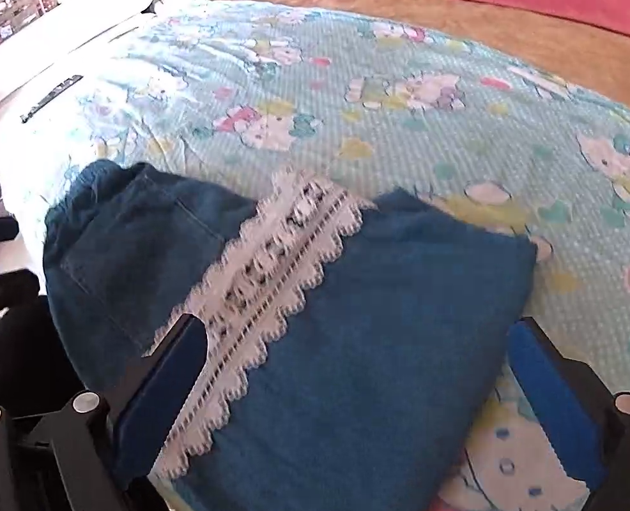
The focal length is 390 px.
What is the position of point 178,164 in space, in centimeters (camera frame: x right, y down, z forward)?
(-13.9, -8.8, 37.0)

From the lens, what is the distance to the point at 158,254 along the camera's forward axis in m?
0.28

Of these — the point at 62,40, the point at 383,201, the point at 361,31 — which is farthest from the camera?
the point at 62,40

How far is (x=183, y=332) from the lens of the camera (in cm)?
10.4

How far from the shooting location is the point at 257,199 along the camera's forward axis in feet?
1.04

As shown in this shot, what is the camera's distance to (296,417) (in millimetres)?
191

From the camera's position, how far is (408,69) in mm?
411

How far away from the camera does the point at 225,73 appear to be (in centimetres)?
48.1

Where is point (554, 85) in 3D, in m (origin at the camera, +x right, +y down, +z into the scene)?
(0.263, -0.184, 0.344)

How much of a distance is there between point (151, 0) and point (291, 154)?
1.48 meters

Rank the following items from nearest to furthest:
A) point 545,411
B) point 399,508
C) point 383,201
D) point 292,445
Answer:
1. point 545,411
2. point 399,508
3. point 292,445
4. point 383,201

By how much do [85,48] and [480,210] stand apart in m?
1.58

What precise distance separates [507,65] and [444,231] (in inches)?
11.43

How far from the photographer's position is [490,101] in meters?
0.34

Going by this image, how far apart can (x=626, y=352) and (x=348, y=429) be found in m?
0.17

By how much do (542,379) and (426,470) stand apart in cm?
10.4

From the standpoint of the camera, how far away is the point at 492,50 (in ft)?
1.31

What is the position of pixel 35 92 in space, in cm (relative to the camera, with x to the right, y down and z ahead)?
(-67.2, -35.2, 68.9)

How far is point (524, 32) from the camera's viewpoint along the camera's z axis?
44.7 centimetres

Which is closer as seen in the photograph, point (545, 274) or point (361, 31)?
point (545, 274)

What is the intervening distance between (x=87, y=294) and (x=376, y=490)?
22.1 cm

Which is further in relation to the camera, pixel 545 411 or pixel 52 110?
pixel 52 110

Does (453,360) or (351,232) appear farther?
(351,232)
